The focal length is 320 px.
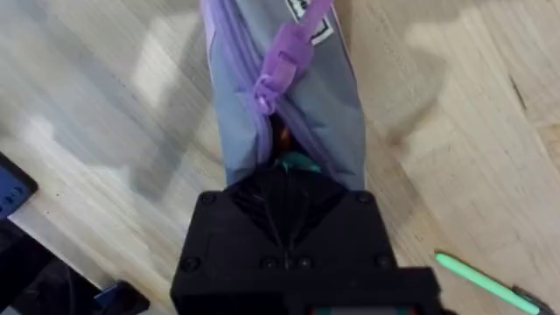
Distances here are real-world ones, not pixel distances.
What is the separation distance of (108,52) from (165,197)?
13.0cm

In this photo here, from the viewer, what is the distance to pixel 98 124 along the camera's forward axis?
0.267 meters

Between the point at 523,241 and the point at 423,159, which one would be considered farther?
the point at 523,241

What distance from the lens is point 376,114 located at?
0.236 metres

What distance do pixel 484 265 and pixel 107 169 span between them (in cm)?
35.0

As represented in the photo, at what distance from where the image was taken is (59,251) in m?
0.347

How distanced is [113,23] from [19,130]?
14.2cm

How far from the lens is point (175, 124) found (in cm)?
25.8

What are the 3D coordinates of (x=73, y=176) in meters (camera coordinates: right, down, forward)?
(-0.194, 0.022, 0.296)

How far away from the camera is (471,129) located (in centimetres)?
23.3

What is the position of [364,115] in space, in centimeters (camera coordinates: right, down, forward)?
(6.0, -2.7, 23.7)

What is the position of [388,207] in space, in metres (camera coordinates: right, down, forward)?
(0.089, 0.047, 0.271)

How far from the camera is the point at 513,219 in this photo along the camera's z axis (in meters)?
0.262

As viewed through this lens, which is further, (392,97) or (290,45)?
(392,97)

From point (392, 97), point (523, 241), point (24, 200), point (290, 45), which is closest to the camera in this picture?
point (290, 45)

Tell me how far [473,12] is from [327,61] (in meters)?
0.111

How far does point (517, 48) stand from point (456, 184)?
105mm

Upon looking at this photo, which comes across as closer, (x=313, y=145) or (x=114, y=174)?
(x=313, y=145)

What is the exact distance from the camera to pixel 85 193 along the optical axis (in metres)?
0.304

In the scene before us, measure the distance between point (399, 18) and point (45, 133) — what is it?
0.298 metres

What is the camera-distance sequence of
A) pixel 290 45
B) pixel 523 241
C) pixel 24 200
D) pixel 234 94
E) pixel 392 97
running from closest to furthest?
pixel 290 45, pixel 234 94, pixel 392 97, pixel 523 241, pixel 24 200

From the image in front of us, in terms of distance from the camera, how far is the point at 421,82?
22.2 cm

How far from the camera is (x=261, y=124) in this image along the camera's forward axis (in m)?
0.169
